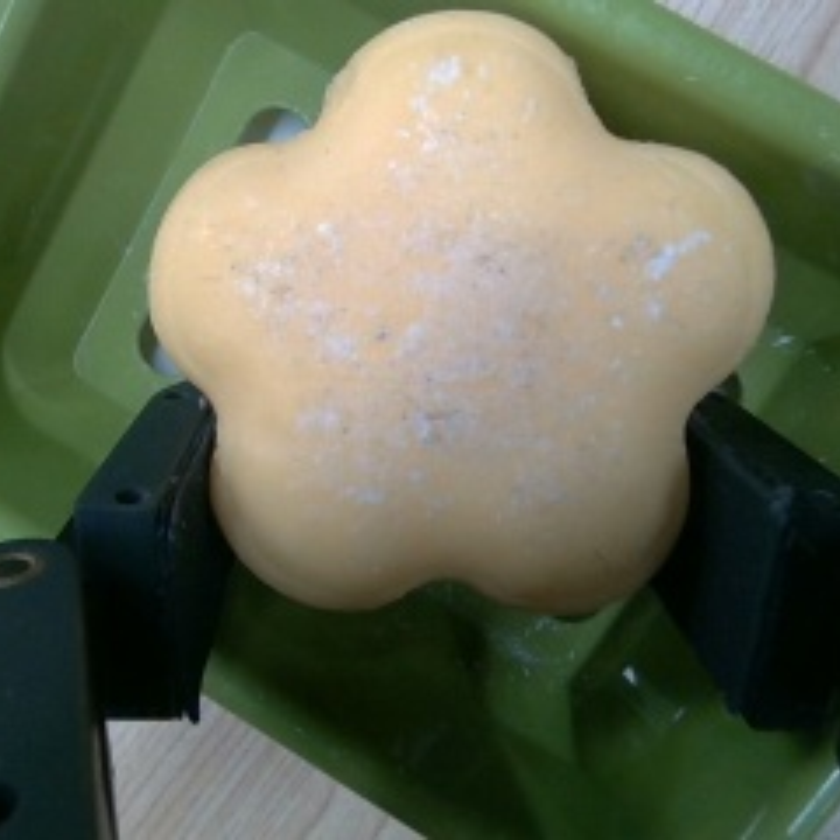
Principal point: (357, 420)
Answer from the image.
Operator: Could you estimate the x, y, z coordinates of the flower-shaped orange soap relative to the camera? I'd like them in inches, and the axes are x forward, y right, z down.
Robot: (2.4, 0.3, -0.4)
